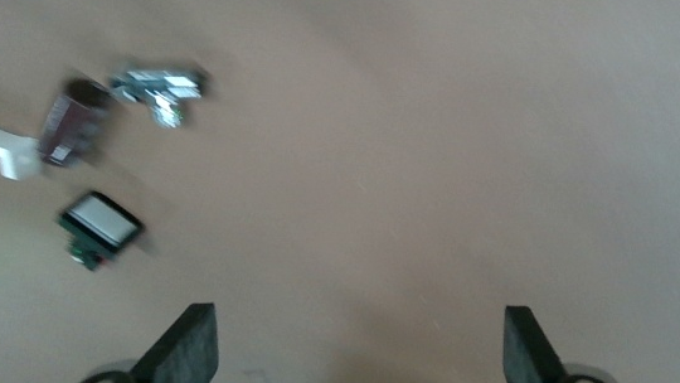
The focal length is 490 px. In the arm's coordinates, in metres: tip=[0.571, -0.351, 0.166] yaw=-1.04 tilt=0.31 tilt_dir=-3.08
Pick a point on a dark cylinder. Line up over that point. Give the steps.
Dark cylinder: pixel (74, 122)
Going straight down, the gripper lands at: (411, 149)
Gap right in the image: about -0.226 m
Gap up in the image: about 0.019 m
Image right, in the arm's axes = (cos(yaw), sin(yaw)) = (cos(-1.04), sin(-1.04)) = (0.506, -0.862)
Image up, in the arm's axes = (-sin(yaw), cos(yaw)) = (0.862, 0.506)
Move = gap right * image right + gap up * image up = -0.226 * (0.506, -0.862) + 0.019 * (0.862, 0.506) = (-0.098, 0.204) m
Goal = tip + move = (0.571, -0.351) + (-0.098, 0.204) = (0.473, -0.147) m
Distance to move = sqrt((-0.098)^2 + 0.204^2) = 0.226 m
Lined up before moving (within 0.02 m)? 0.226 >= 0.02, so no
